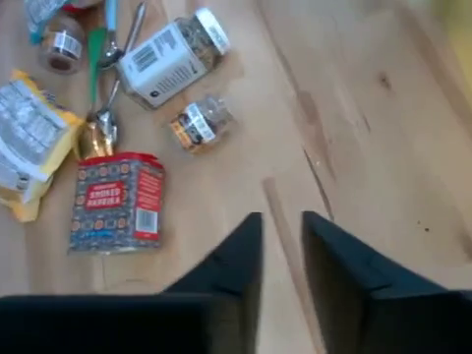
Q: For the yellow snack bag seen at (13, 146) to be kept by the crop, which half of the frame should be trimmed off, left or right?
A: Right.
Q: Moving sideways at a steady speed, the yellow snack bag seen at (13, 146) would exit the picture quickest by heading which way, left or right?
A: Left.
